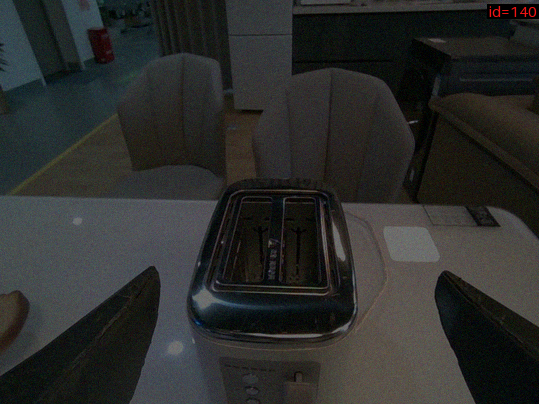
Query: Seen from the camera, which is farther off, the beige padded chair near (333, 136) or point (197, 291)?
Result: the beige padded chair near (333, 136)
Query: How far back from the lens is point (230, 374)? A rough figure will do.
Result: 295mm
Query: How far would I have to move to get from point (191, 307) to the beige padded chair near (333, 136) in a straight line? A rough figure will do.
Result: 933mm
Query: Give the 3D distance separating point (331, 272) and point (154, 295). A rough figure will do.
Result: 242mm
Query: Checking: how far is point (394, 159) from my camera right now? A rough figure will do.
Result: 1039mm
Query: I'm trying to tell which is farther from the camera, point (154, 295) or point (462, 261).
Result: point (462, 261)
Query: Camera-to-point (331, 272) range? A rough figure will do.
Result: 318mm
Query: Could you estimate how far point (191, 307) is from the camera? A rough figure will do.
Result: 292mm
